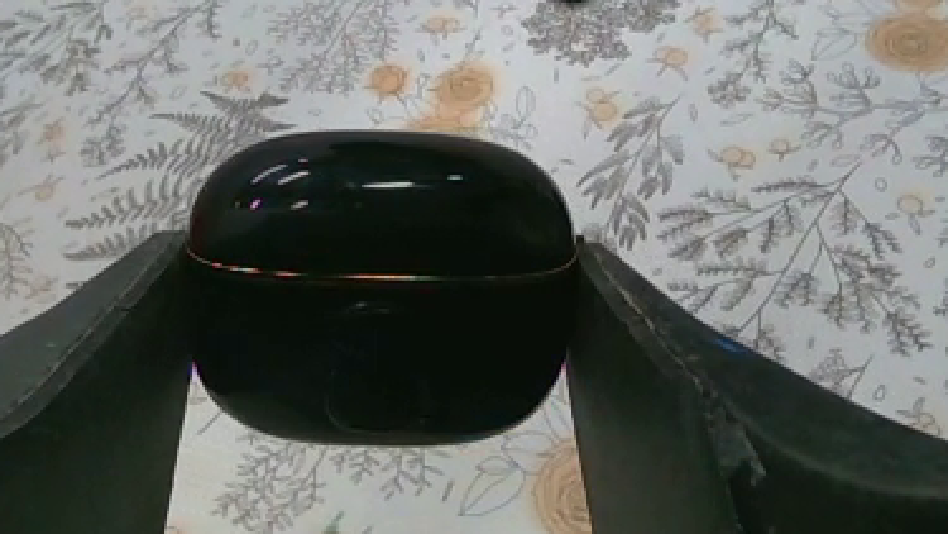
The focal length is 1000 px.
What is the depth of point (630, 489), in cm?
10.6
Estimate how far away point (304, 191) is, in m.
0.128
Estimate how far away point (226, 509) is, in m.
0.345
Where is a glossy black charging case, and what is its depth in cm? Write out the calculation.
Location: (385, 277)
Opposite edges: (190, 288), (572, 288)
Size in the image = 572 - 190 = 382 px
Physical size ≈ 5.0 cm
Distance from the camera = focal length * physical size / size in the image = 1000 * 5.0 / 382 = 13.1 cm
